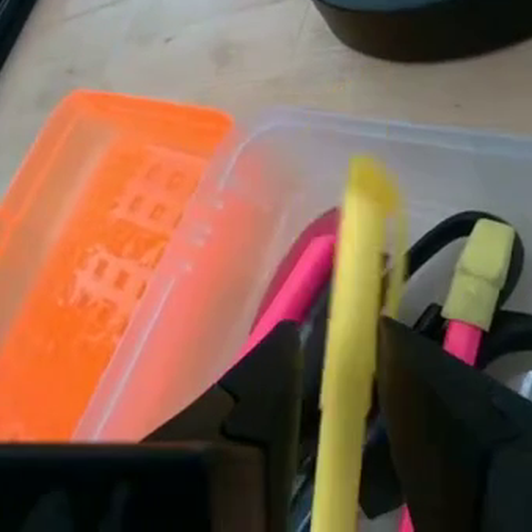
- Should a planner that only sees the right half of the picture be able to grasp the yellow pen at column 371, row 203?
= yes
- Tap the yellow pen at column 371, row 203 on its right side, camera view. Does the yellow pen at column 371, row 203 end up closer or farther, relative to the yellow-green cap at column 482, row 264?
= farther
